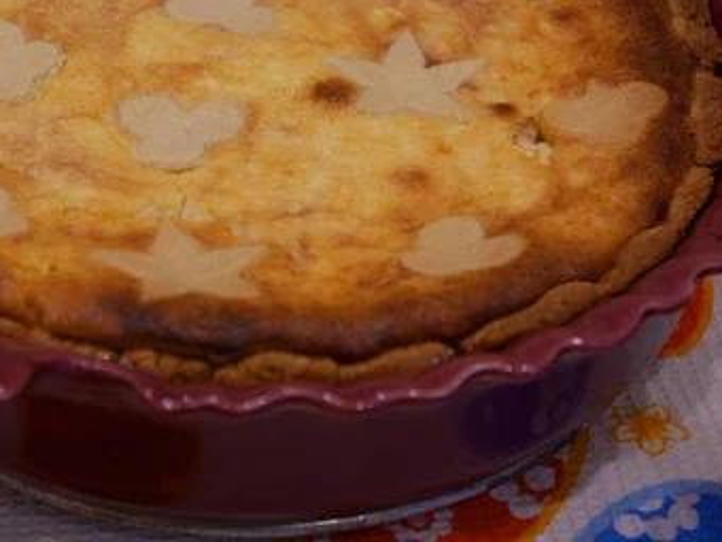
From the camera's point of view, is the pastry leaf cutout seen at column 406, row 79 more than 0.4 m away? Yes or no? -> Yes.
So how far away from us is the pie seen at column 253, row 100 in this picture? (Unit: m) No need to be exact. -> Roughly 0.55 m.
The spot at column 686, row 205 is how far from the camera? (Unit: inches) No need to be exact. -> Roughly 20 in.
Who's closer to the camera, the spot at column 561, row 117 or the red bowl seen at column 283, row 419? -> The red bowl seen at column 283, row 419.
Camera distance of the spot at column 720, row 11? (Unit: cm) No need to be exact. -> Roughly 57 cm.
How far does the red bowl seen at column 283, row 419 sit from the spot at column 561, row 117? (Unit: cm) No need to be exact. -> Roughly 13 cm.
